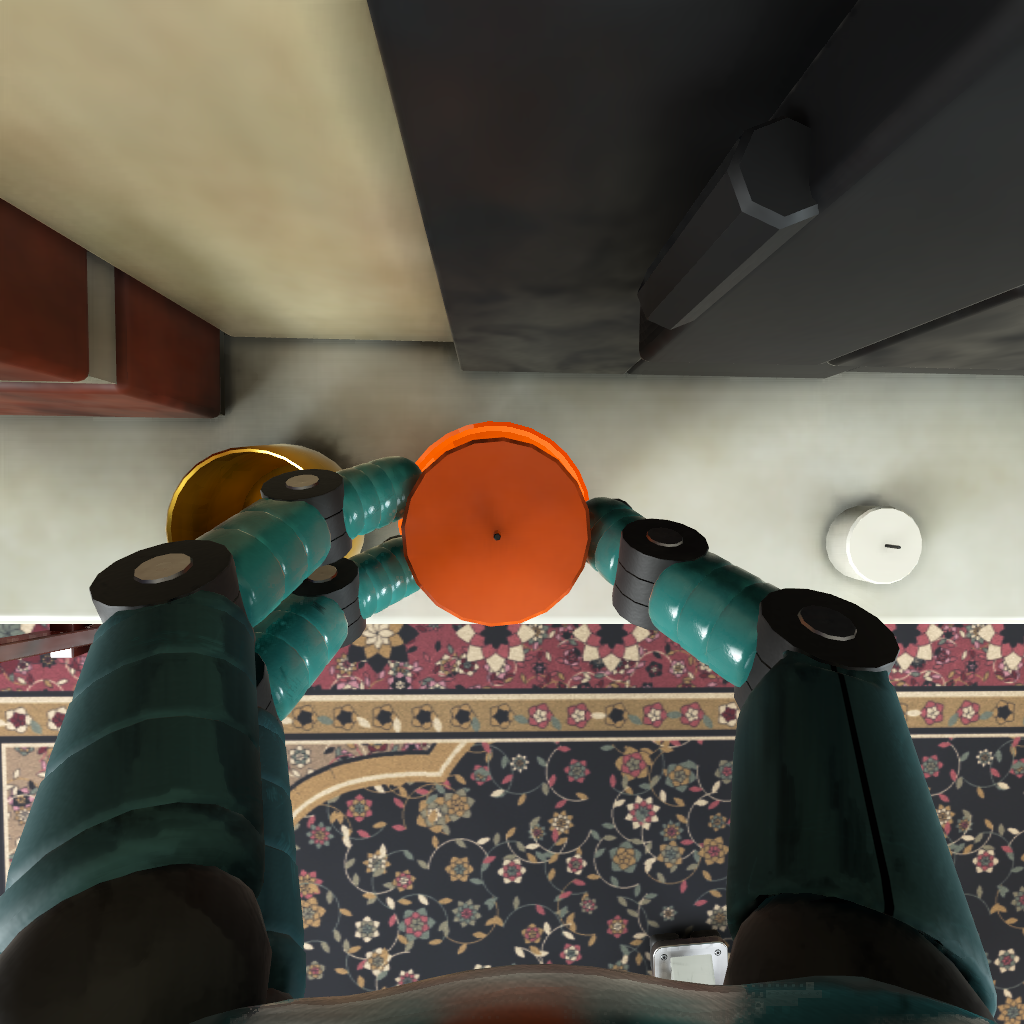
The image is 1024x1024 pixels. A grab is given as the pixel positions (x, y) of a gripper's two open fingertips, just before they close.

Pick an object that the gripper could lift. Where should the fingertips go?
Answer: [[857, 601], [876, 484]]

